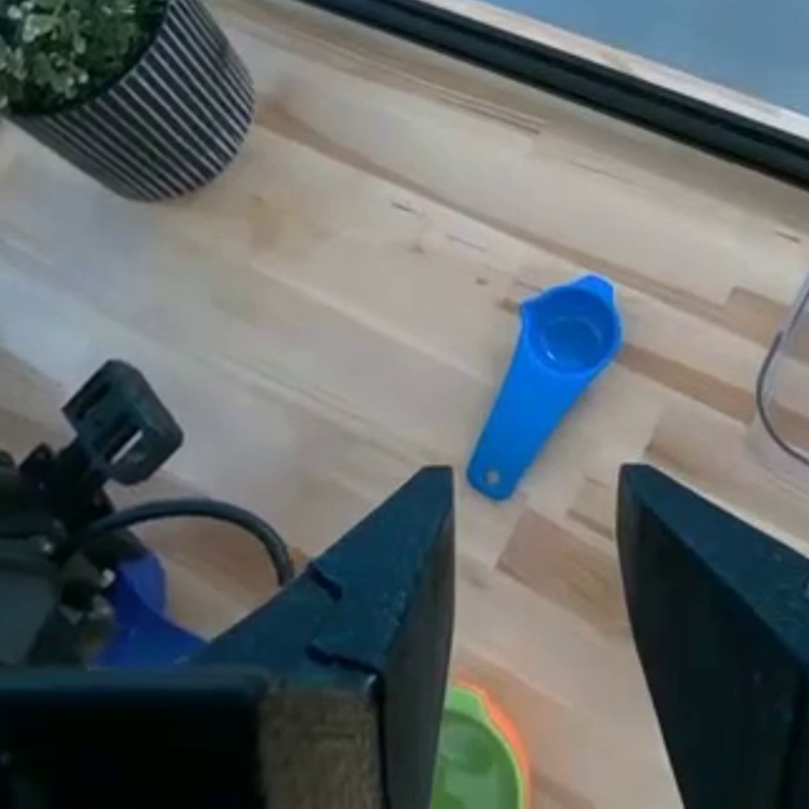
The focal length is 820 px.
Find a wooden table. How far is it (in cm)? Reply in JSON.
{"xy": [355, 260], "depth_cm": 51.2}
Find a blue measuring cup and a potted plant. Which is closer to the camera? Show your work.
Blue measuring cup: pixel (541, 383), depth: about 45.1 cm
Potted plant: pixel (54, 18), depth: about 37.3 cm
Depths: 37.3 < 45.1
Closer to the camera: potted plant
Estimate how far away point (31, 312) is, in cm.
54.4
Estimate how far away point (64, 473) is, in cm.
36.9
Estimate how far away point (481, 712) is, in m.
0.41
